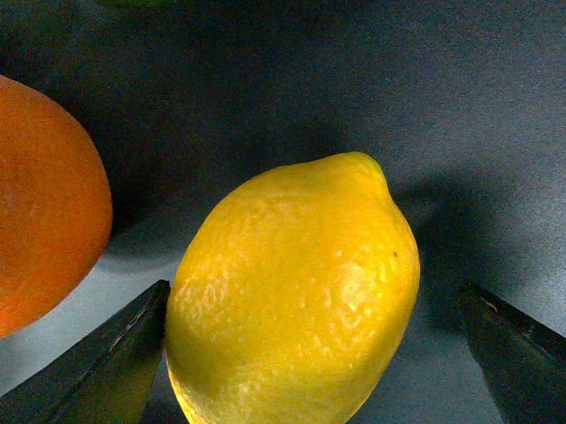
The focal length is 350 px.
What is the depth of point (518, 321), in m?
0.081
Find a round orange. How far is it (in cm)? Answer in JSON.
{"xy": [44, 195], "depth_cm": 10.1}
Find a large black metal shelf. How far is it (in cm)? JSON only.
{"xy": [442, 106], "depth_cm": 11.8}
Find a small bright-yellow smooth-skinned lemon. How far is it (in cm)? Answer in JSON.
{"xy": [292, 301], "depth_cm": 7.4}
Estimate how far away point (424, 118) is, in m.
0.120
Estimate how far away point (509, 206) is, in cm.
11.4
